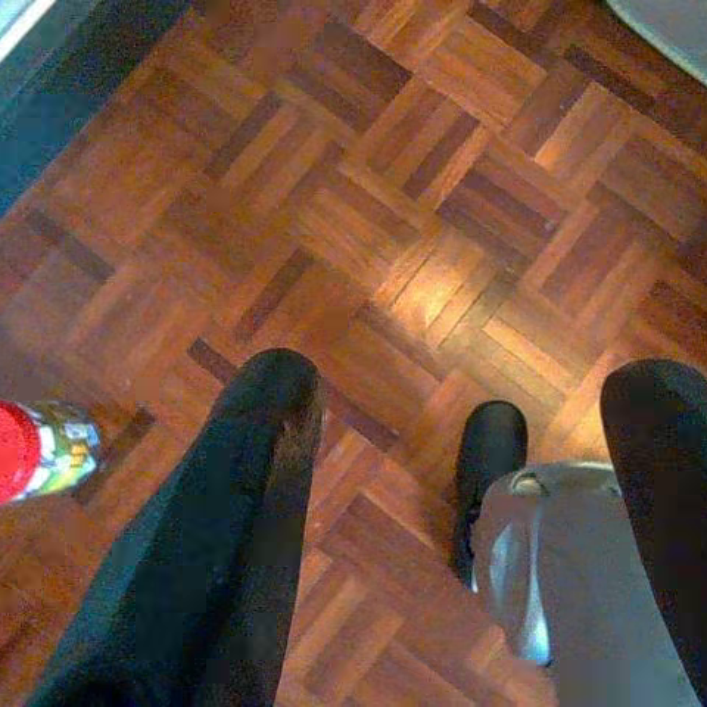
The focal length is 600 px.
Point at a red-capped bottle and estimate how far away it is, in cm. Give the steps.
Position in the image: (21, 449)
Edge pixels: (24, 405), (24, 498)
Apparent span = 498 - 405 = 93 px
Physical span: about 8.7 cm
Depth = focal length * physical span / apparent span = 600 * 8.7 / 93 = 56.1 cm
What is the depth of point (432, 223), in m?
0.68
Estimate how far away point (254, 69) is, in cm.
69.9
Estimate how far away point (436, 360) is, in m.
0.66
